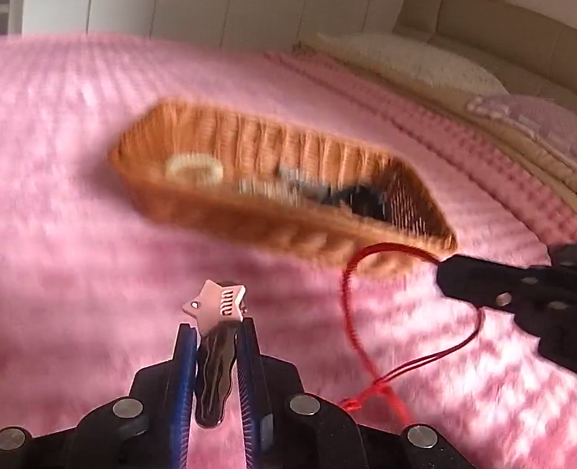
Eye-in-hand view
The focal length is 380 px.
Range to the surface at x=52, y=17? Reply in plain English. Roughly 56.1 inches from the viewpoint.
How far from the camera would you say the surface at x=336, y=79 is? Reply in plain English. Roughly 45.8 inches from the viewpoint.
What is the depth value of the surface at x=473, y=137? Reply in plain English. Close to 34.7 inches.
